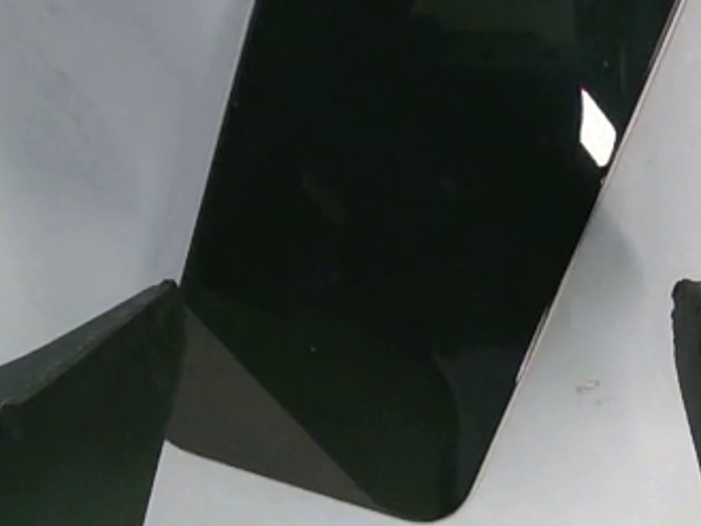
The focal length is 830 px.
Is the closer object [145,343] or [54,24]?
[145,343]

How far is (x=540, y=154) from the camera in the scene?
152mm

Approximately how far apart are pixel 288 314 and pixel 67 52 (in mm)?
65

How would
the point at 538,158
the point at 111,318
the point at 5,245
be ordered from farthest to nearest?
the point at 5,245 > the point at 538,158 > the point at 111,318

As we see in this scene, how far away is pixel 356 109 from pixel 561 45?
0.128 ft

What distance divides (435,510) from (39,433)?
107 millimetres

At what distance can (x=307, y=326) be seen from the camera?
0.17m

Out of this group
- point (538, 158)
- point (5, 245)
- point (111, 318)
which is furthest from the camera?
point (5, 245)

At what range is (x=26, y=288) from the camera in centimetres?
18.0

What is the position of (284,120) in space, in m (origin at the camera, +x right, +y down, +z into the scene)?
(-0.012, -0.027, 0.156)

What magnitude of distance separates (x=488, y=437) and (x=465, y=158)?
6.1cm

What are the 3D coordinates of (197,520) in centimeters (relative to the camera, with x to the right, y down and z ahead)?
(-3.4, 5.8, 19.7)

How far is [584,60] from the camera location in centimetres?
14.4

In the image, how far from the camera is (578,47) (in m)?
0.14

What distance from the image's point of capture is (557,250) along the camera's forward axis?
159mm

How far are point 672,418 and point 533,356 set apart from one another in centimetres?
3.4

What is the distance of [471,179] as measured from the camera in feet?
0.51

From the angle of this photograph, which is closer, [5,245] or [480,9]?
[480,9]

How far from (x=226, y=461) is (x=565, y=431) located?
7.3 cm

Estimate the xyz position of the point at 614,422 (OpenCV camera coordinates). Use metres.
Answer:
(0.057, 0.034, 0.175)

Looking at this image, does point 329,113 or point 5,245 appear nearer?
point 329,113

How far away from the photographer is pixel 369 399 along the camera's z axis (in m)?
0.17

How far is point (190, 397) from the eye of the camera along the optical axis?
180 mm
